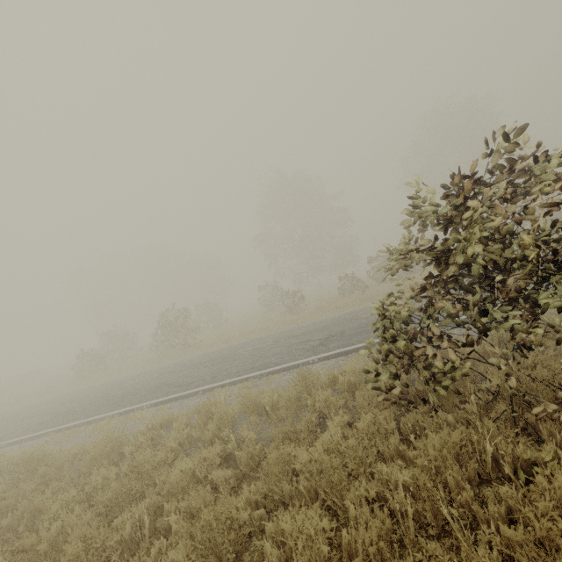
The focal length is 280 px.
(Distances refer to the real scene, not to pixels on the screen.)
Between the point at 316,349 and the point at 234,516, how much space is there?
6.40m

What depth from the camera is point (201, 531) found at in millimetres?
3344

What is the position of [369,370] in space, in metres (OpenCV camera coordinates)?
(1.36, 1.37, 4.33)

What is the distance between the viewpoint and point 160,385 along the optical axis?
11188 millimetres

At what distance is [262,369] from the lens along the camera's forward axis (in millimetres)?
9242

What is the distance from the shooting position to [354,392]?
5855 millimetres

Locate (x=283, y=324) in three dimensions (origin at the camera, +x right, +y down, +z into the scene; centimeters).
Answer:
(15, 288, 1859)

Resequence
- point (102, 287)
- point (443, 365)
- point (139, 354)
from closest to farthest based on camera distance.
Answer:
1. point (443, 365)
2. point (139, 354)
3. point (102, 287)

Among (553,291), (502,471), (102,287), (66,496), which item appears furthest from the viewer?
(102,287)

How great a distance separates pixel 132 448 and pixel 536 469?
690 centimetres

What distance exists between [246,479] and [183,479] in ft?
3.25

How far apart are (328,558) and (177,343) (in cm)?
1919

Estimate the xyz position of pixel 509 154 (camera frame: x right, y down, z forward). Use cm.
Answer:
(344, -190, 423)

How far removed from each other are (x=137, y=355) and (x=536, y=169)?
29.7 metres

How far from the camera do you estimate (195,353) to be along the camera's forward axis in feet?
58.8

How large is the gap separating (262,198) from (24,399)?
30.9 meters

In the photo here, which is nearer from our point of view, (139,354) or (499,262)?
(499,262)

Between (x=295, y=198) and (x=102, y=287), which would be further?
(x=102, y=287)

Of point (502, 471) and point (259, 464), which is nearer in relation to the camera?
point (502, 471)

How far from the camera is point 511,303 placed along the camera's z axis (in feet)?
12.0

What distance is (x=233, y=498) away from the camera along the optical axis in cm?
336
